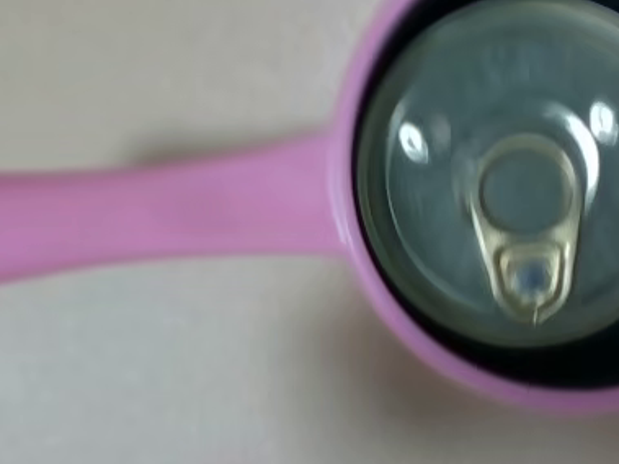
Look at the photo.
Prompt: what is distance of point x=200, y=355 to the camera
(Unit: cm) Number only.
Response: 24

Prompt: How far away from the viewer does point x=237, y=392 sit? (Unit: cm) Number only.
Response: 24

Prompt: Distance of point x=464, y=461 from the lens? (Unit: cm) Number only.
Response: 23

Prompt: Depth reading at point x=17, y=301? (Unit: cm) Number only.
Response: 24

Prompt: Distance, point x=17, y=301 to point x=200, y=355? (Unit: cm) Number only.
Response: 5

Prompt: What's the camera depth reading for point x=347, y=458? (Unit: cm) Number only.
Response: 23

